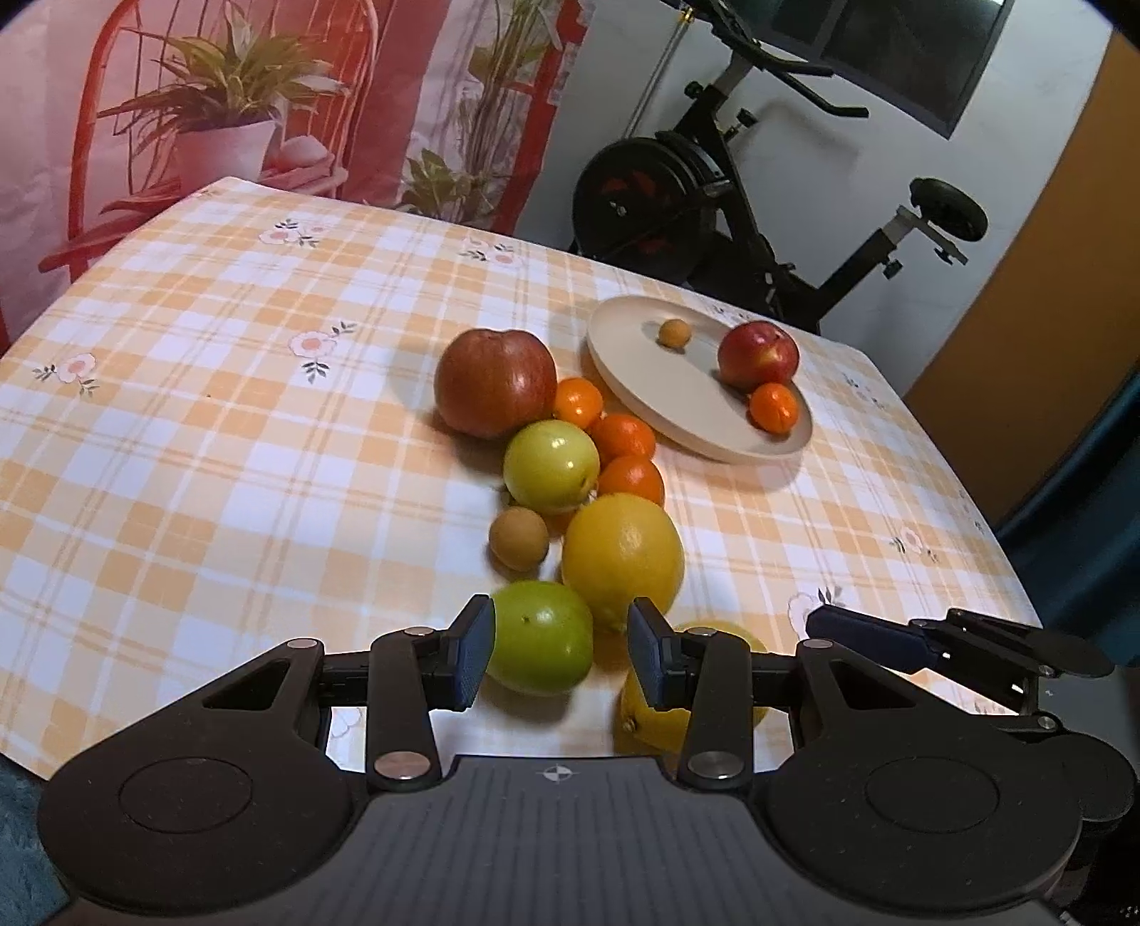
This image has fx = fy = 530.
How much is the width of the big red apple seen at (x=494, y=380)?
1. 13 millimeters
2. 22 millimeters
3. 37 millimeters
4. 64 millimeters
4
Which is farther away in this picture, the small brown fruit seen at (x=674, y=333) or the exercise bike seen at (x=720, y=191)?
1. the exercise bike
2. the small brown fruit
1
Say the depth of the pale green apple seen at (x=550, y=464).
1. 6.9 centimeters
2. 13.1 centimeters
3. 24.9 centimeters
3
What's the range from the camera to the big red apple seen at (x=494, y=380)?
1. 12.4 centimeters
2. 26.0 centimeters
2
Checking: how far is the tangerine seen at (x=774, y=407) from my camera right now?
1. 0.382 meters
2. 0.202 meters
1
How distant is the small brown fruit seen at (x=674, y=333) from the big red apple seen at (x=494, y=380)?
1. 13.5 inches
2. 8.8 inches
2
